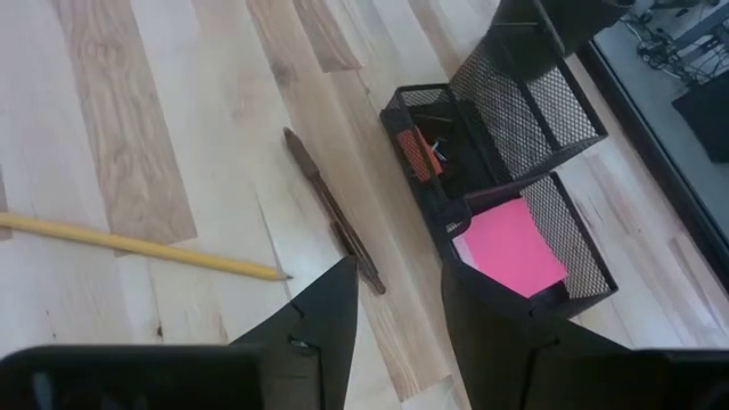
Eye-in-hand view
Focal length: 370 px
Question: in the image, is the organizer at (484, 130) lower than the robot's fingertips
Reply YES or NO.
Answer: NO

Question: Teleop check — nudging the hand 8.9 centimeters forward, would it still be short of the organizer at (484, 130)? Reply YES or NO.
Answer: YES

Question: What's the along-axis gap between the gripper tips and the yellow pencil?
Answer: Roughly 9.5 centimeters

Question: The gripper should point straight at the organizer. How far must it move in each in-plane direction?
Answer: Right 8.4 centimeters; up 0.9 centimeters

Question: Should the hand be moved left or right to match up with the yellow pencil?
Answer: Left

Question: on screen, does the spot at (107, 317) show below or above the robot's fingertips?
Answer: Below

